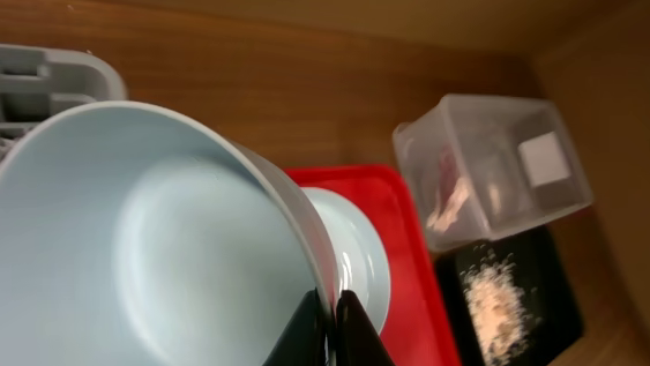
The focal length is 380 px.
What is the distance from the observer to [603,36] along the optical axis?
756mm

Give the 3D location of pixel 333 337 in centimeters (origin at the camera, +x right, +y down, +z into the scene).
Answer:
(0.2, 3.3, 8.0)

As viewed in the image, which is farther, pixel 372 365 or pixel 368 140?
pixel 368 140

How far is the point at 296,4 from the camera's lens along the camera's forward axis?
1.507 ft

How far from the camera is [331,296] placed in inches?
3.55

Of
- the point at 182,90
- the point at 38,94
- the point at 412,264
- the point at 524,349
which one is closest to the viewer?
the point at 38,94

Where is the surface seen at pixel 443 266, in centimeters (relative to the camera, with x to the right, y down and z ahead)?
(15.5, 10.8, 48.5)

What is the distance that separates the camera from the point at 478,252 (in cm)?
55.6

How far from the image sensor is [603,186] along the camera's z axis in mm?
803

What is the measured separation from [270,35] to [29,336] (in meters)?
0.42

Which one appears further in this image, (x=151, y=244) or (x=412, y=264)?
(x=412, y=264)

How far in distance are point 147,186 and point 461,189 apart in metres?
0.38

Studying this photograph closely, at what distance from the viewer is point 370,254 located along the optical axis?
43.7 cm

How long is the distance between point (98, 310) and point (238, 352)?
0.164 ft

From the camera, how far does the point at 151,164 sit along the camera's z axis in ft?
0.43

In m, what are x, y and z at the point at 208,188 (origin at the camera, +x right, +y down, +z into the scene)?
(-0.041, 0.002, 0.133)

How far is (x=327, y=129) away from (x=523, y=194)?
1.349ft

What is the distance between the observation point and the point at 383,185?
49.2 centimetres

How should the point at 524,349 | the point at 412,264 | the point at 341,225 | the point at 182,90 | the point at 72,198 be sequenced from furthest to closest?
1. the point at 524,349
2. the point at 412,264
3. the point at 341,225
4. the point at 182,90
5. the point at 72,198

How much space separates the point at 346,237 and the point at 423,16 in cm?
37.1

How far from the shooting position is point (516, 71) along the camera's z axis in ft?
2.71

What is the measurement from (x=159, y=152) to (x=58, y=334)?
6.5cm
